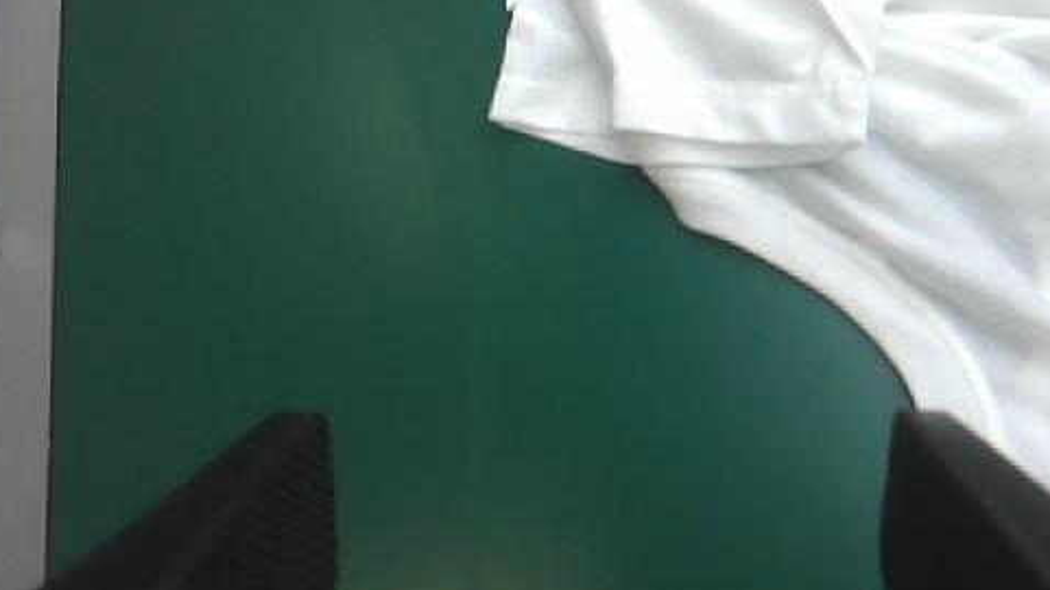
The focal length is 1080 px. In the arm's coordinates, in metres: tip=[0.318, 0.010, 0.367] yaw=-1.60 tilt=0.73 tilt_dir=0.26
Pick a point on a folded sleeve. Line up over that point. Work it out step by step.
Folded sleeve: at (679, 3)
Where the gripper would land: (815, 539)
Offset right in the picture ≈ -0.034 m
Offset up in the picture ≈ 0.213 m
Picture right, in the arm's axes = (cos(yaw), sin(yaw)) = (cos(-1.60), sin(-1.60)) = (-0.029, -1.000)
Picture up, in the arm's axes = (-sin(yaw), cos(yaw)) = (1.000, -0.029)
Move = offset right × picture right + offset up × picture up = -0.034 × (-0.029, -1.000) + 0.213 × (1.000, -0.029) = (0.214, 0.028) m
Target = tip + move = (0.318, 0.010) + (0.214, 0.028) = (0.532, 0.038) m
Distance to move = √(0.214² + 0.028²) = 0.216 m
Lined up already (within 0.02 m)? 0.216 ≥ 0.02, so no
